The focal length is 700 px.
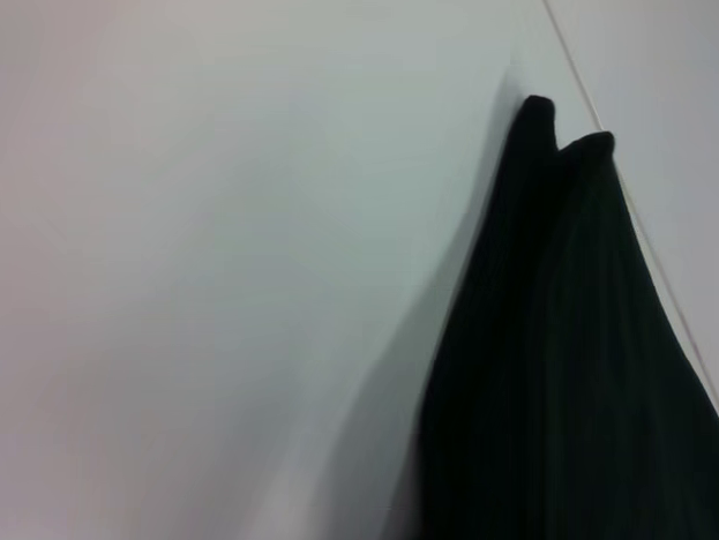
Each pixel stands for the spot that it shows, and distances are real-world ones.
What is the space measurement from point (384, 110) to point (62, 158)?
103mm

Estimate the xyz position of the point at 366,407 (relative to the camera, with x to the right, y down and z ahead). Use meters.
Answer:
(0.002, 0.037, 0.186)

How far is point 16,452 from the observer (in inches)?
4.55

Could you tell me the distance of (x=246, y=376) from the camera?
0.156 metres

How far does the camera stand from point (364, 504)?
182mm

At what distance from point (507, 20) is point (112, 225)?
193mm

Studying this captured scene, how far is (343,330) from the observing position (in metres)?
0.183

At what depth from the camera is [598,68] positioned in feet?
1.131

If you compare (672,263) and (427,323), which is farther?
(672,263)

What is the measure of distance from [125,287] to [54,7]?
0.052 metres

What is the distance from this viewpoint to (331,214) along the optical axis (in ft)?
0.603

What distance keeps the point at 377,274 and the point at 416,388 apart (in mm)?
36

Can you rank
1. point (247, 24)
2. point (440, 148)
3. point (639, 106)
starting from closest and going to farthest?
1. point (247, 24)
2. point (440, 148)
3. point (639, 106)

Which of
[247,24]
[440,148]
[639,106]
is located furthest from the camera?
[639,106]

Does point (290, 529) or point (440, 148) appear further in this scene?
point (440, 148)

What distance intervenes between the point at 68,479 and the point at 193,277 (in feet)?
0.150

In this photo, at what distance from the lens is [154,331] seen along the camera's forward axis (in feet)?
0.453

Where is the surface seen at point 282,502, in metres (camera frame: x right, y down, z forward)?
(-0.017, 0.053, 0.160)

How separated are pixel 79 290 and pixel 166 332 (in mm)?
20

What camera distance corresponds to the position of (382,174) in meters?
0.202

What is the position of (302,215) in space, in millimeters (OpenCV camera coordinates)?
(-14, -14, 175)

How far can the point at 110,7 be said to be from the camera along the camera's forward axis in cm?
13.7
